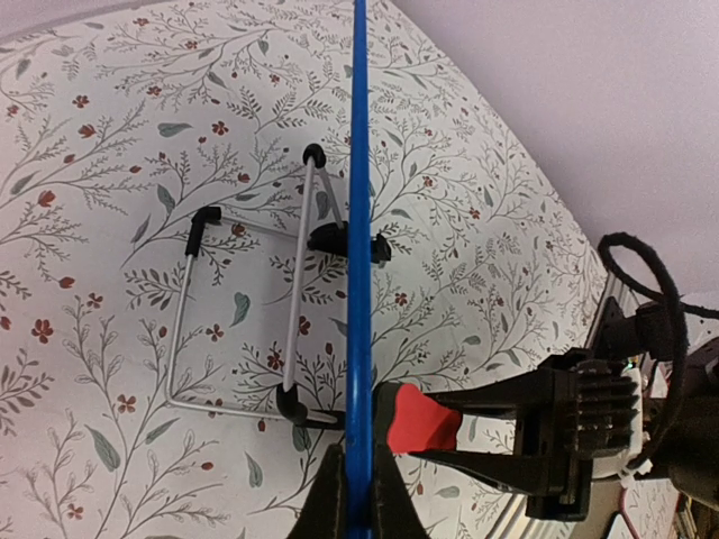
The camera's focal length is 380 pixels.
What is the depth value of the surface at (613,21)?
17.2 in
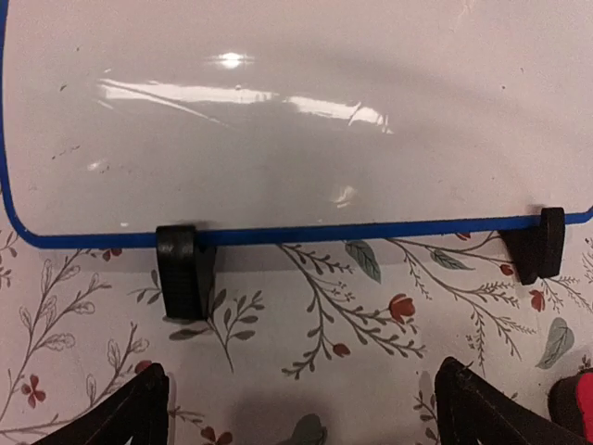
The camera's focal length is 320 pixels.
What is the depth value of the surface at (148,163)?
3.9 in
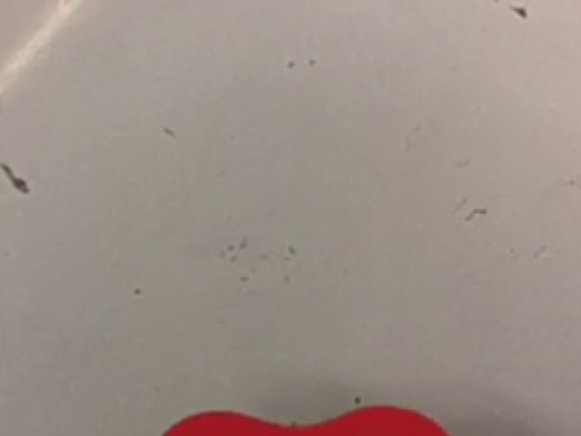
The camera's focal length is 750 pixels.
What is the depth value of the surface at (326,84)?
4.6 in
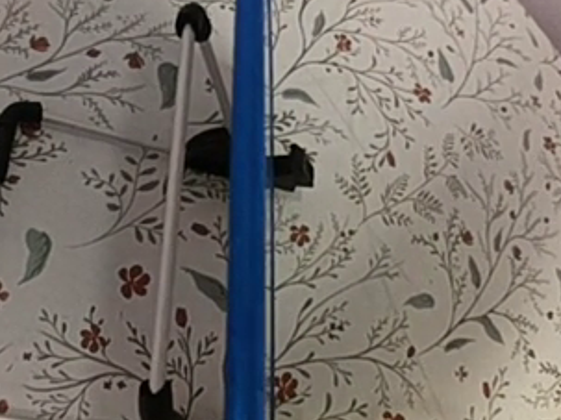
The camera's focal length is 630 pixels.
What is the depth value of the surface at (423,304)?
15.4 in
